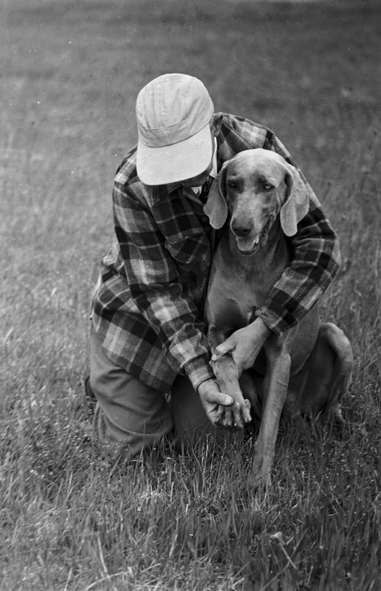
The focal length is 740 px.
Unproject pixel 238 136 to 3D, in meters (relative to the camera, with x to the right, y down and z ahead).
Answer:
(0.19, -0.64, 2.97)

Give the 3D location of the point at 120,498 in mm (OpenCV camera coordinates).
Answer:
(-246, 709, 2596)

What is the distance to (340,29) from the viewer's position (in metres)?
7.62

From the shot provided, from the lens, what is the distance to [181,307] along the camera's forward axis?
9.77 feet

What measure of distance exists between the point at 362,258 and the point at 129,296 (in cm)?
182

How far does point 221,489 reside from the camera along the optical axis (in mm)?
2678

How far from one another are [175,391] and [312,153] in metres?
3.11

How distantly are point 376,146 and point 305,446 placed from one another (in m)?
3.41

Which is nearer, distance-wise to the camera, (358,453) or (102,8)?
(358,453)

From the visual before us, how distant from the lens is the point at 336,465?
281 cm

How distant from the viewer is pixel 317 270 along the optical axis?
9.62 feet

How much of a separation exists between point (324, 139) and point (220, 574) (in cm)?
450

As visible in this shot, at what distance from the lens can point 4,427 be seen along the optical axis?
10.0 ft

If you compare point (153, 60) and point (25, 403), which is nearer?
point (25, 403)

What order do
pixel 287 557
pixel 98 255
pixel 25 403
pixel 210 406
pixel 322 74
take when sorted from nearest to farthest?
1. pixel 287 557
2. pixel 210 406
3. pixel 25 403
4. pixel 98 255
5. pixel 322 74

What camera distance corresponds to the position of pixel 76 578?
2232mm

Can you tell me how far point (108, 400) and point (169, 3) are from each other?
5.42 m

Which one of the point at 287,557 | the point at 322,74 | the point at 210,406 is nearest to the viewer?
the point at 287,557

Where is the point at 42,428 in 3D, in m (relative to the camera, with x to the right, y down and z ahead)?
(-0.62, 0.55, 3.09)

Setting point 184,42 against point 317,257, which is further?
point 184,42

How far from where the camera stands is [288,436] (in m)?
3.07

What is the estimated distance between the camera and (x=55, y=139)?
630 cm

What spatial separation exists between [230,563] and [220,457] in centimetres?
66
